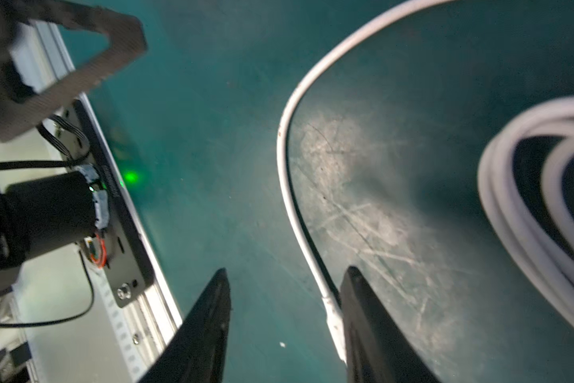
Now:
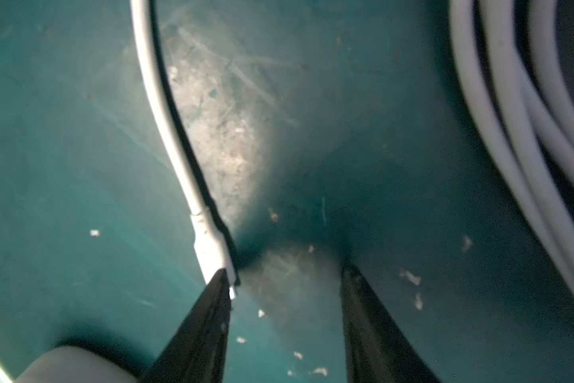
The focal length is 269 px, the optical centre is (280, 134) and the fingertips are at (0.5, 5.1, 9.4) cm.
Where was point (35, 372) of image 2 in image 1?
out of view
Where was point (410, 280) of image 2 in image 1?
out of view
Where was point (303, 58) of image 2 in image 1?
[408, 255]
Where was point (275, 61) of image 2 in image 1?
[390, 255]
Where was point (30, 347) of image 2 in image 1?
out of view
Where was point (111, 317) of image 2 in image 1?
out of view
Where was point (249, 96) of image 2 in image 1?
[373, 274]
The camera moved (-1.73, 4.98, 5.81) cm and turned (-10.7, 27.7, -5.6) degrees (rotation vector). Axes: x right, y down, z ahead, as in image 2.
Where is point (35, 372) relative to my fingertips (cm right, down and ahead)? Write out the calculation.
Same point in image 1: out of view, so can't triangulate
Estimated depth: about 11.1 cm
Right of the camera: about -10.1 cm
Down from the camera: about 9.2 cm
From the fingertips = (right, down, depth) - fingertips = (-10.1, 9.2, 11.1) - (0.5, 5.1, 9.4) = (-10.6, 4.1, 1.7) cm
Between the fingers? no
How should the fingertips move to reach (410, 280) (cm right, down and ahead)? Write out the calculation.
Same point in image 1: out of view, so can't triangulate
Estimated depth: about 9.5 cm
Right of the camera: about 4.6 cm
Down from the camera: about 4.8 cm
From the fingertips = (right, down, depth) - fingertips = (4.6, 4.8, 9.5) - (0.5, 5.1, 9.4) = (4.1, -0.3, 0.1) cm
Between the fingers? maybe
